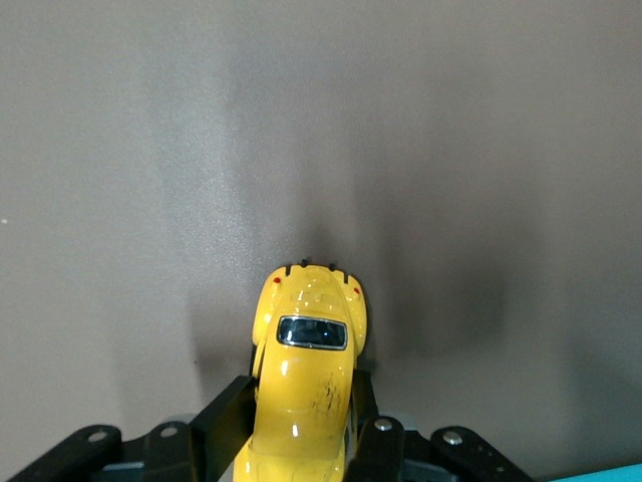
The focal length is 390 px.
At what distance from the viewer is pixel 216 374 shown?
6.78 inches

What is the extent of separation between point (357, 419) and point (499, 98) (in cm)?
13.9

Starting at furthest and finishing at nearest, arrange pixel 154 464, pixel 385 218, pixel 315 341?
pixel 385 218, pixel 315 341, pixel 154 464

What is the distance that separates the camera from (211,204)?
0.538 feet

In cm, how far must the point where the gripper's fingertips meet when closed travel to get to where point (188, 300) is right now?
6.2

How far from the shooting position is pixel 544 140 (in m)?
0.166

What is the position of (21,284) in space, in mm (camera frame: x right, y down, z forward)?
(-130, 17, 165)

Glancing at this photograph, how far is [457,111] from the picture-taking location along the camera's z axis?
6.43 inches

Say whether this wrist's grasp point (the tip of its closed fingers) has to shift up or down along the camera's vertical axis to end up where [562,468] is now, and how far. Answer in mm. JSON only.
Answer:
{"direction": "down", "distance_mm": 44}

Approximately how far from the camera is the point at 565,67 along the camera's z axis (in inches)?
6.41

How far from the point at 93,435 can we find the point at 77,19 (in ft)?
0.507

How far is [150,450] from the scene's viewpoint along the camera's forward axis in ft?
0.330

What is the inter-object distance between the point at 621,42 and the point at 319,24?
0.417 ft

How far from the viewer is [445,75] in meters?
0.161

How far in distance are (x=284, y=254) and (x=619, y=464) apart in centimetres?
18.8

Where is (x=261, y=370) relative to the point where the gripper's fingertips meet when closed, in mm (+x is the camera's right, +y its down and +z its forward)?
(-13, -15, -18)

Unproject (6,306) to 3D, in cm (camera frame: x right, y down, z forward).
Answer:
(-13.7, 2.6, 16.6)

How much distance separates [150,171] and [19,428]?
129 millimetres

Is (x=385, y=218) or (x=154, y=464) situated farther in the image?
(x=385, y=218)

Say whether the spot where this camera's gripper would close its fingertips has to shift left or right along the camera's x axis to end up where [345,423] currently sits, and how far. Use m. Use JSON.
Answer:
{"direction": "right", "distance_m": 0.019}

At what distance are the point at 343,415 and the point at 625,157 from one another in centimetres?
16.2

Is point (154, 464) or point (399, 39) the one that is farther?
point (399, 39)

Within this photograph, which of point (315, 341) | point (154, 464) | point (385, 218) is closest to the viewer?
point (154, 464)

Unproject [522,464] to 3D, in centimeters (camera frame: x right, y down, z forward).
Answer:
(9.4, 10.4, 18.3)

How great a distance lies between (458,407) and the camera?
178 mm

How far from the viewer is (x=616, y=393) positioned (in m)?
0.181

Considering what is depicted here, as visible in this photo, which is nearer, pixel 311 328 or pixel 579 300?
pixel 311 328
